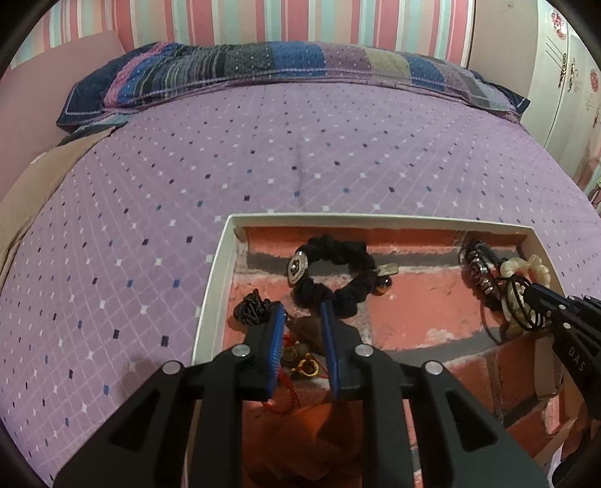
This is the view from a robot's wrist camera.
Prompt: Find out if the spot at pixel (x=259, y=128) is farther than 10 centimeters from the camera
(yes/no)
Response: yes

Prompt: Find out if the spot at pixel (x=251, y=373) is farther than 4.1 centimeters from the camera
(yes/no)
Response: yes

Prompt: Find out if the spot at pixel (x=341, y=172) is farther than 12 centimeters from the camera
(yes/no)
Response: yes

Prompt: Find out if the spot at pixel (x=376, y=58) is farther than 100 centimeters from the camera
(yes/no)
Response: no

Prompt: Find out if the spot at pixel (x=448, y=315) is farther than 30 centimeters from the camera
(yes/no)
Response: no

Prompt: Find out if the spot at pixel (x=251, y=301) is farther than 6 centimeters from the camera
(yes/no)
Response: yes

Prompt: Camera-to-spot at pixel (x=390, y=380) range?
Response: roughly 5.8 centimeters

